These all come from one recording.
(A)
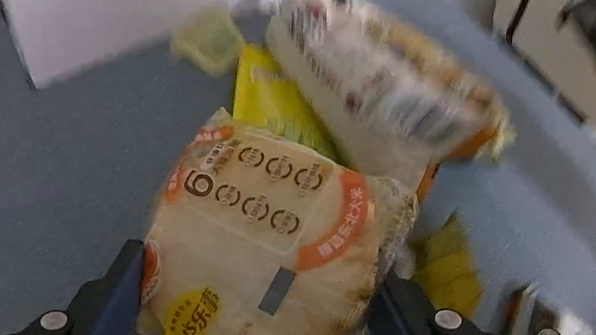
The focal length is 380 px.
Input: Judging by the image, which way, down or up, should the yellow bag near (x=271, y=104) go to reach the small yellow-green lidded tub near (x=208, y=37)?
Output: up
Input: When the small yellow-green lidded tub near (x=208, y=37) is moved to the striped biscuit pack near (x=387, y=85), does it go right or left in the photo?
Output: right
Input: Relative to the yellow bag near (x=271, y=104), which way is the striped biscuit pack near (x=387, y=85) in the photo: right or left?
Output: right
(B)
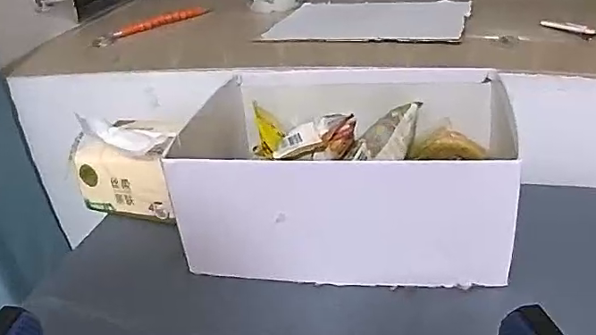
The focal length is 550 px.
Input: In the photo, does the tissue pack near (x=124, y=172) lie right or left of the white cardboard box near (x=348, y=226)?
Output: left
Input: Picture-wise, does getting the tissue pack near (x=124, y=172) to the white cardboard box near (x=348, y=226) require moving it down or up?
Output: down
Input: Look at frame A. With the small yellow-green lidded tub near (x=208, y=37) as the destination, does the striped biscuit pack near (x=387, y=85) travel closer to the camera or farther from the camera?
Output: farther
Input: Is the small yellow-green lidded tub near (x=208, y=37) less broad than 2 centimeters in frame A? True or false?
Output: false
